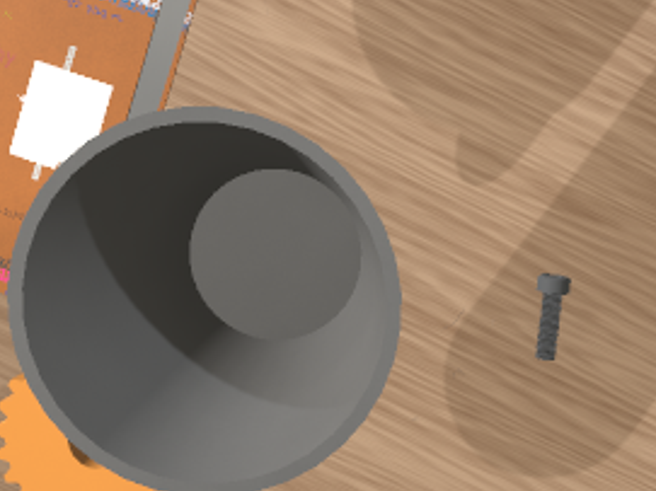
deeper of the point at column 64, row 402 and the point at column 509, row 194 ... the point at column 509, row 194
depth reading for the cup at pixel column 204, row 301 ... 28.8 cm
measured distance the cup at pixel column 204, row 301 to the bolt at pixel column 550, row 313 ... 9.8 cm
